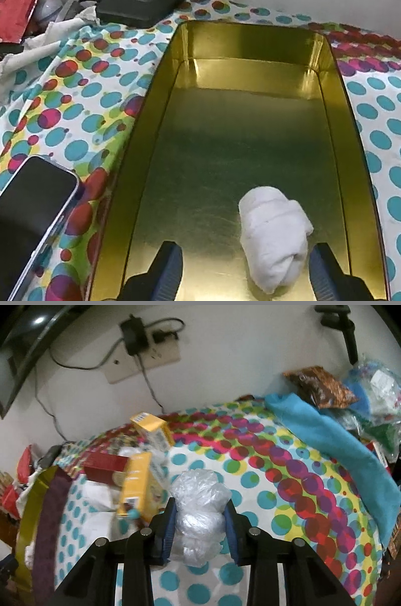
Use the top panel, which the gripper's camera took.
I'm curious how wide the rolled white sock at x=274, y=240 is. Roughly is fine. 0.04 m
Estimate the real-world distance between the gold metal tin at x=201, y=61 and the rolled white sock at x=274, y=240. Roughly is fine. 0.23 m
